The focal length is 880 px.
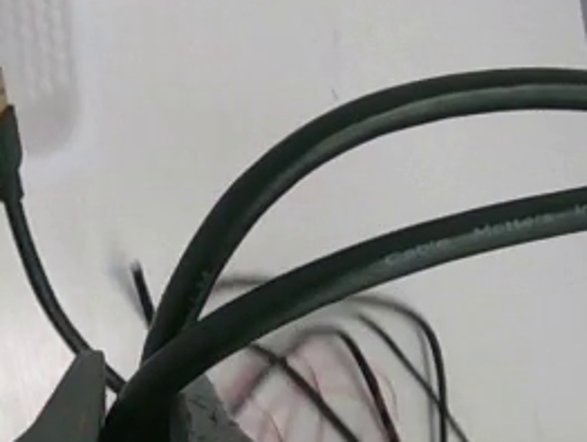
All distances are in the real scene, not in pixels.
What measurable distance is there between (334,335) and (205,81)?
0.192 metres

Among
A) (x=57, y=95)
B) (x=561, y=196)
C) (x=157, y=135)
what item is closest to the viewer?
(x=561, y=196)

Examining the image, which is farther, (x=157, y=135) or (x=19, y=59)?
(x=157, y=135)

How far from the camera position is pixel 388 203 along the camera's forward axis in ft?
2.163

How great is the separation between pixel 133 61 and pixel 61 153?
6.35 inches

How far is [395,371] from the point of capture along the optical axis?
25.18 inches

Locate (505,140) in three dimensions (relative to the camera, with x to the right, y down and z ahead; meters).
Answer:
(0.165, -0.063, 0.743)

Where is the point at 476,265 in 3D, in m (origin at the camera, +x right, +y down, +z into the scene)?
(0.136, 0.035, 0.701)

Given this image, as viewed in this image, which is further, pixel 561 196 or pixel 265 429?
pixel 265 429

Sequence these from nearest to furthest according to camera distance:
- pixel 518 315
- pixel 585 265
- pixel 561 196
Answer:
pixel 561 196 → pixel 518 315 → pixel 585 265

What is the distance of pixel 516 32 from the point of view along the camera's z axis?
76.8 centimetres

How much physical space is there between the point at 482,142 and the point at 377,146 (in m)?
0.110

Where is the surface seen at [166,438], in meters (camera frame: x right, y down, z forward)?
(-0.015, 0.026, 0.103)

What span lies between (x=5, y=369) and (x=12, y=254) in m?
0.065

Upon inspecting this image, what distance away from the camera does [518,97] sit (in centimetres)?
13.1

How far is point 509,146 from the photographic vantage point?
0.745m

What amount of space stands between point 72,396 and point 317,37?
21.62 inches

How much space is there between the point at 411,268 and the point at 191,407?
33 millimetres

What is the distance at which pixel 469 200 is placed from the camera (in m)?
0.709

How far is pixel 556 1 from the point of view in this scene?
80.5 cm

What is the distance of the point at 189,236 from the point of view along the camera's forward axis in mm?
554

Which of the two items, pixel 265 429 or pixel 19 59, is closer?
pixel 19 59

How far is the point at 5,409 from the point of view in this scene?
469mm
